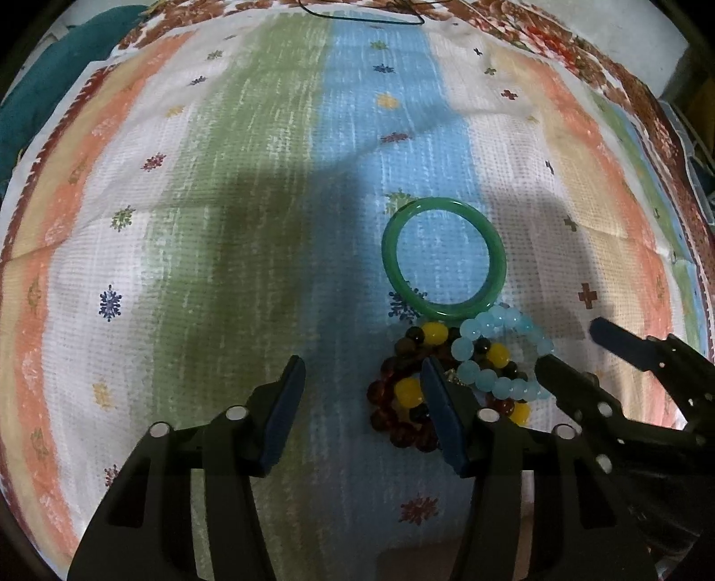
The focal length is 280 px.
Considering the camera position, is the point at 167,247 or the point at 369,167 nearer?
the point at 167,247

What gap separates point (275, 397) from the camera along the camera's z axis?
81 millimetres

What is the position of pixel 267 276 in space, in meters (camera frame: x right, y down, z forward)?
(-0.050, -0.010, 0.138)

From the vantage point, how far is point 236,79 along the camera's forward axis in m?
0.178

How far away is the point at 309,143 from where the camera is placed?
0.540 feet

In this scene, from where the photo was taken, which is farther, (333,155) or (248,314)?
(333,155)

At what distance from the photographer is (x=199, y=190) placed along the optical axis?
5.74 inches

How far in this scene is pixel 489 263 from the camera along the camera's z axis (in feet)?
0.501

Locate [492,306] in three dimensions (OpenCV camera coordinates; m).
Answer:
(0.074, 0.007, 0.146)

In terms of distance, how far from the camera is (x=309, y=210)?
15.0 centimetres

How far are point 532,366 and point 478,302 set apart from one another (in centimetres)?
5.4

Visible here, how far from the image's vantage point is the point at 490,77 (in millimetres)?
221

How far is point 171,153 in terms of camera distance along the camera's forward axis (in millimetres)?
152

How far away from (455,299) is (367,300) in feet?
0.161

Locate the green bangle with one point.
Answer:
[444,258]

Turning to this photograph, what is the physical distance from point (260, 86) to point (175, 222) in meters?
0.145
